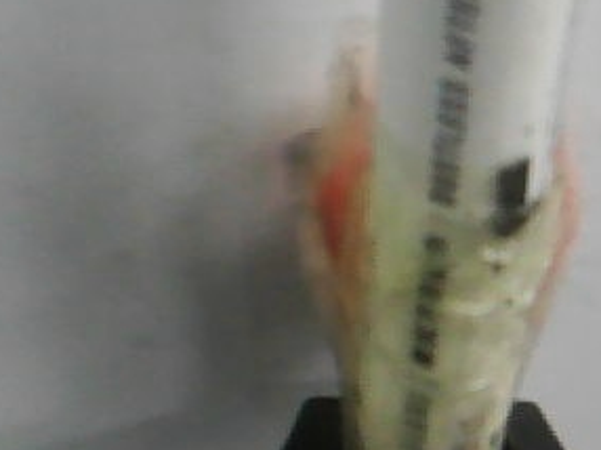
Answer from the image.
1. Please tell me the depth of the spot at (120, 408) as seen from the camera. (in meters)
The distance from the camera to the spot at (120, 408) is 0.122m.
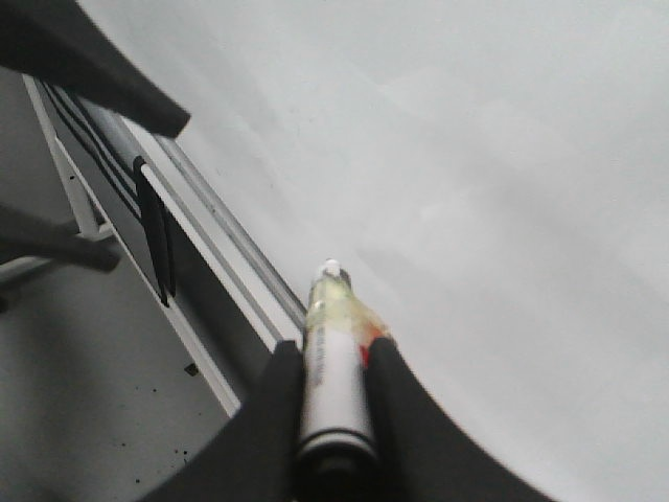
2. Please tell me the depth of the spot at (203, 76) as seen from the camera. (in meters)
The distance from the camera to the spot at (203, 76) is 0.300m.
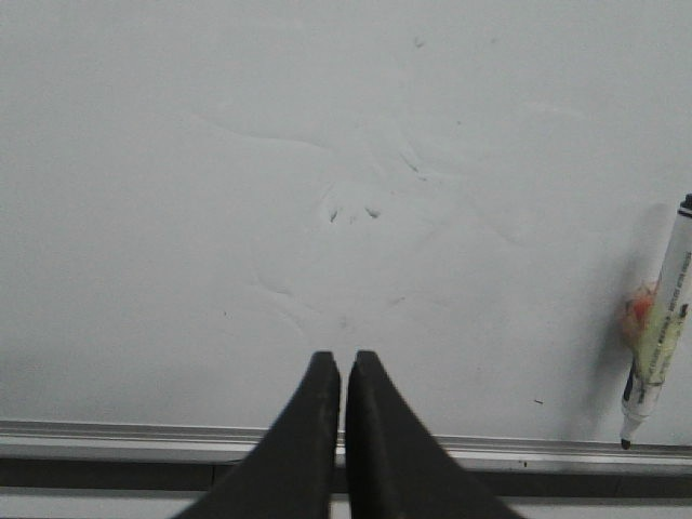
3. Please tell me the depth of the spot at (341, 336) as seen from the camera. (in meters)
The distance from the camera to the spot at (341, 336) is 0.253m.
